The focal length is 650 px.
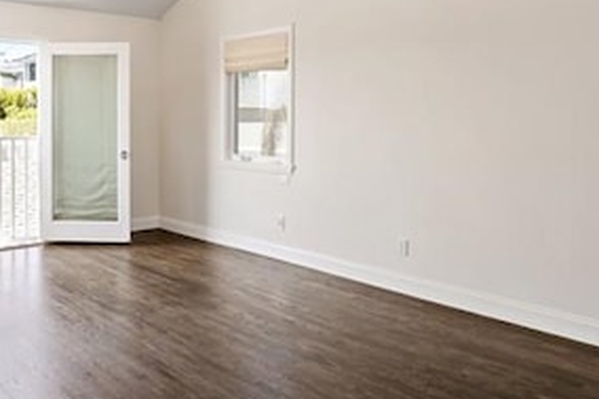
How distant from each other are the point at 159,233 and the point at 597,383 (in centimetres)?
440

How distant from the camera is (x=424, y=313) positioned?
4.23m

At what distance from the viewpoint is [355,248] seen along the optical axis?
4.92 meters

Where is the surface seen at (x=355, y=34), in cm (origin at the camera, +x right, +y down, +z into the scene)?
(40, -122, 477)

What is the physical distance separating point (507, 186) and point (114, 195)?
12.1ft

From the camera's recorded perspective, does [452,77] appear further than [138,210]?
No

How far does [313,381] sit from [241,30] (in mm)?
3547

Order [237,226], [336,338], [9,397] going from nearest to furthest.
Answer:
[9,397]
[336,338]
[237,226]

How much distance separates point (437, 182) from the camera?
172 inches

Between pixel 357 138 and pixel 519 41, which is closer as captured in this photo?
pixel 519 41

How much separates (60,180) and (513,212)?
4.12 meters

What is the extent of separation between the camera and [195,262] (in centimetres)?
536

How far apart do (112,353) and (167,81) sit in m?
3.97

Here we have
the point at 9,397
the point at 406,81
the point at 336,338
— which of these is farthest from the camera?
the point at 406,81

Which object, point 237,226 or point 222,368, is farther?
point 237,226

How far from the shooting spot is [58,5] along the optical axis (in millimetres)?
5866

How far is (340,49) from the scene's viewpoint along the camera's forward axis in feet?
16.0

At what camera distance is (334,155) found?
197 inches

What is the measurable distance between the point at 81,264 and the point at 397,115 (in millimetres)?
2782

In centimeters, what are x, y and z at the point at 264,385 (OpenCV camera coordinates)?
(-18, 84, 307)

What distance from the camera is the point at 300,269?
17.1ft

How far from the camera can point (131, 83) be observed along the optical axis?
21.3 feet

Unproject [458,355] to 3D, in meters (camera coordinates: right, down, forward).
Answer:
(0.80, 0.79, 3.56)
